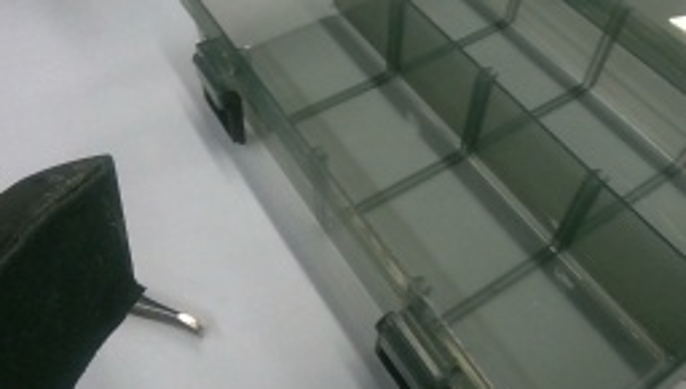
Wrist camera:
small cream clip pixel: not found
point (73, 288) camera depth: 3 inches
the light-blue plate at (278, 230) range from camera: not in the image
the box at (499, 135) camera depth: 8 inches
